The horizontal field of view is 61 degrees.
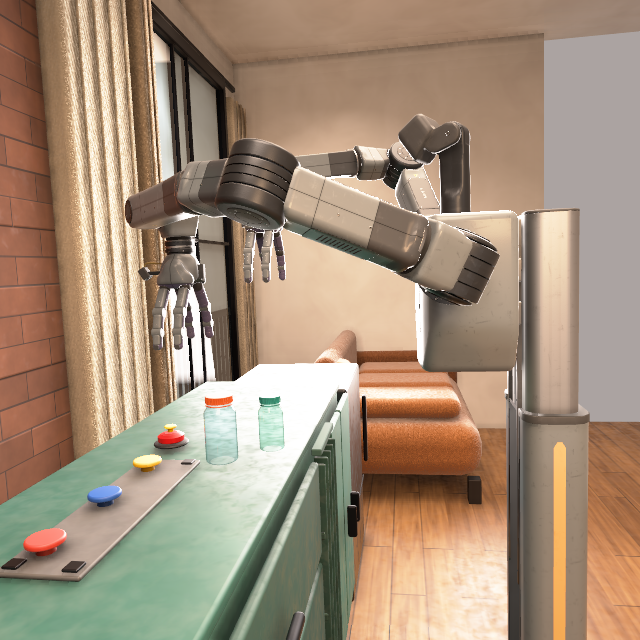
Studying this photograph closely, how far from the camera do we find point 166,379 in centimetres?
263.0

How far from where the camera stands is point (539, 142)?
4053 millimetres

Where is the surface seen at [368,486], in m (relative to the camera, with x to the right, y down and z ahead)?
(0.292, 1.002, 3.277)

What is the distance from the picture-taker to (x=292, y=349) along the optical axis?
4496 mm

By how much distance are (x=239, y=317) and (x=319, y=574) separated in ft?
9.970

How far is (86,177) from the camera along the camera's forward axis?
210.7 cm

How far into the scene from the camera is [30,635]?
61.7cm

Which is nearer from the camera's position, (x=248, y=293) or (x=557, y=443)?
(x=557, y=443)

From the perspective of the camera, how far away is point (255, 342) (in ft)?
14.548

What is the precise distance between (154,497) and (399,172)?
102.9 cm

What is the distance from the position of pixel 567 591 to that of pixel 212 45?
156.02 inches

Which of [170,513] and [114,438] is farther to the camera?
[114,438]

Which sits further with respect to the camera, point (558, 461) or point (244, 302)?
point (244, 302)

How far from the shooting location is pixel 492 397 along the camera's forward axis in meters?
4.292

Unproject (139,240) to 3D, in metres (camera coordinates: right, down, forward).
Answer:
(-0.823, -0.363, 2.484)

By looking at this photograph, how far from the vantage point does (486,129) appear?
13.449ft

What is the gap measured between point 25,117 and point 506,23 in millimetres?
3284

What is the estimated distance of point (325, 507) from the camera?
1261mm

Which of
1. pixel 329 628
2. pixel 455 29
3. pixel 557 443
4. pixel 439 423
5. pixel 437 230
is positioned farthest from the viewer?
pixel 455 29

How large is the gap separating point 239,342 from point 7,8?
8.725 feet

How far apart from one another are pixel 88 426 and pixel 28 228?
77.7 centimetres

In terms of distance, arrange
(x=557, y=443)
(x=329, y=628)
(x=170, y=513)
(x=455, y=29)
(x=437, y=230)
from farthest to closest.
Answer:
1. (x=455, y=29)
2. (x=329, y=628)
3. (x=557, y=443)
4. (x=170, y=513)
5. (x=437, y=230)

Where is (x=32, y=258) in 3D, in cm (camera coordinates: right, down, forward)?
(-102.3, -21.9, 193.8)
